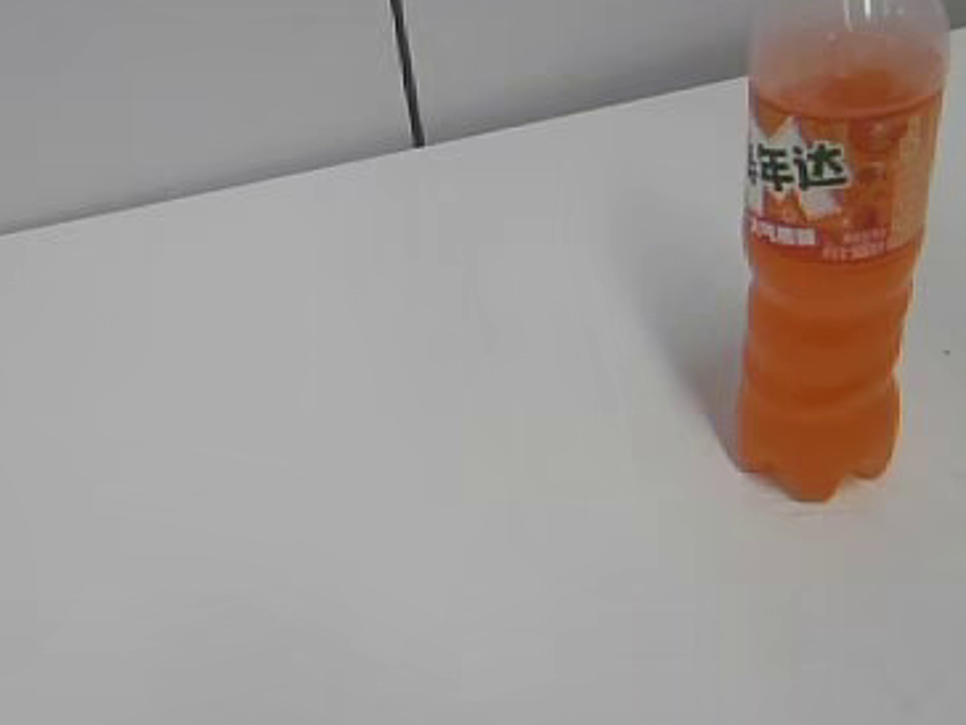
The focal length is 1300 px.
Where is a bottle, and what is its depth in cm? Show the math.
Location: (853, 38)
Edges: (747, 198), (925, 206)
Size in pixels = √((925 − 747)² + (206 − 198)²) = 178 px
True size ≈ 5.8 cm
Depth = focal length × true size ÷ size in pixels = 1300 × 5.8 ÷ 178 = 42.4 cm
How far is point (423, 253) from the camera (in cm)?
68.4
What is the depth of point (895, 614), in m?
0.475
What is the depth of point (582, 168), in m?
0.725
